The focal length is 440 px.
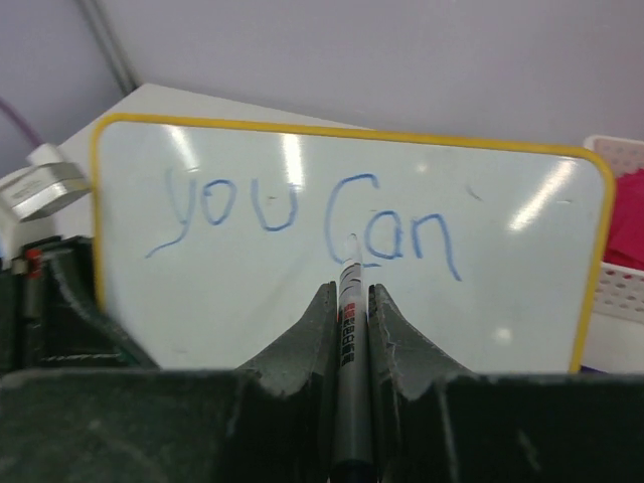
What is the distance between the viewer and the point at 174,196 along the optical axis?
1.069 feet

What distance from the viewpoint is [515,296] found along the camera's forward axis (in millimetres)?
273

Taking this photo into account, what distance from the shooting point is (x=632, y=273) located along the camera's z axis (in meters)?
0.371

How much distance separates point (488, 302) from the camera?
0.280 m

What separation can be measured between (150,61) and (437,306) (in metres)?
0.760

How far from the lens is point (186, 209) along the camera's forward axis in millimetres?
326

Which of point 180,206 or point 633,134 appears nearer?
point 180,206

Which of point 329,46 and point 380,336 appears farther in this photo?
point 329,46

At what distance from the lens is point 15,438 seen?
0.033m

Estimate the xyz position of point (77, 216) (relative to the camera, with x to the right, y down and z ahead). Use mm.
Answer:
(-331, -34, 621)

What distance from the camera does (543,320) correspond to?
0.891 ft

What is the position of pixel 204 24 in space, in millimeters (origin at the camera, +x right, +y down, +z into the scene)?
(-185, -346, 710)

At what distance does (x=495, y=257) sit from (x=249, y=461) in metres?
0.258

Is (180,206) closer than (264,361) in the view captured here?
No

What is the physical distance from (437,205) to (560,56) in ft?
1.219

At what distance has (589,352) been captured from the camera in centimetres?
40.4

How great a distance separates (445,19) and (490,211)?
0.378 metres
